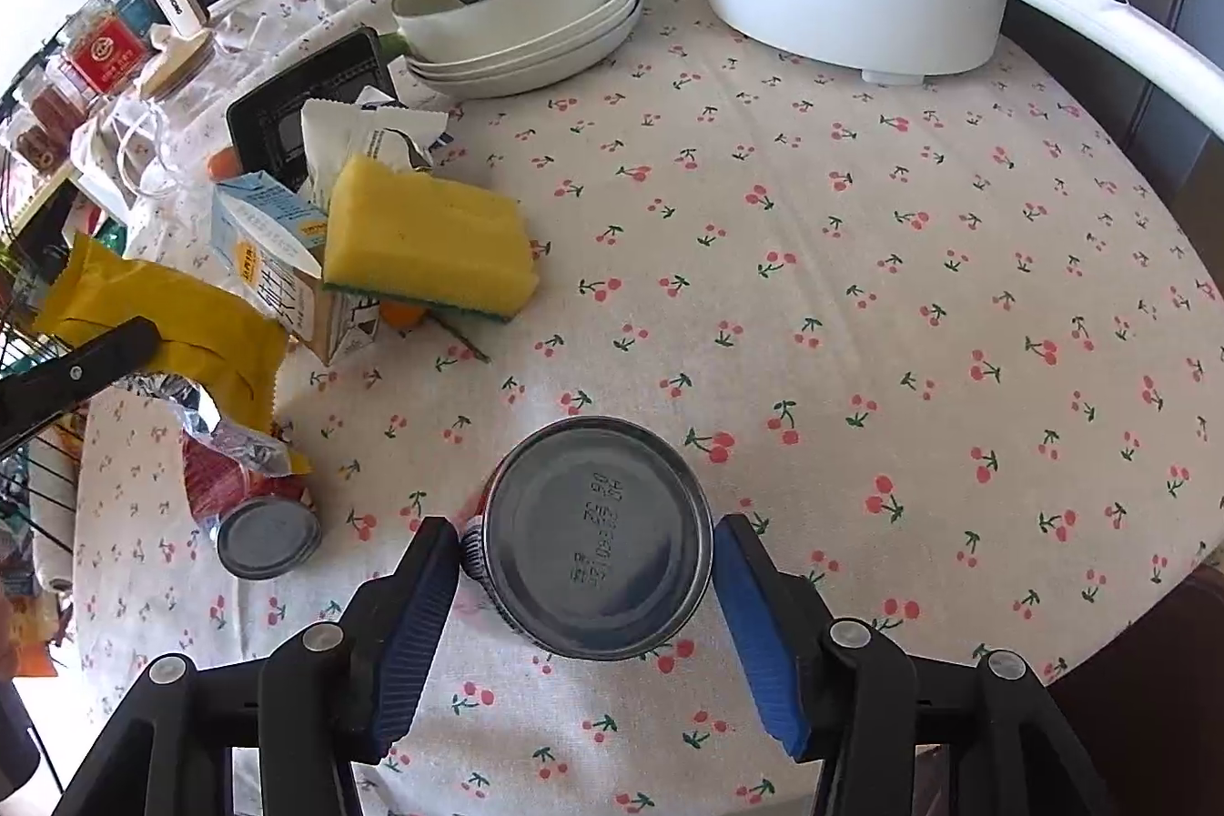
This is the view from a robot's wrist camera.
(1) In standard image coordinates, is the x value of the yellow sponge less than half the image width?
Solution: yes
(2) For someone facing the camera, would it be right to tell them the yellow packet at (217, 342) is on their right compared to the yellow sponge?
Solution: yes
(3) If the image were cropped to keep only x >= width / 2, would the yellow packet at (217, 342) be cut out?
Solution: yes
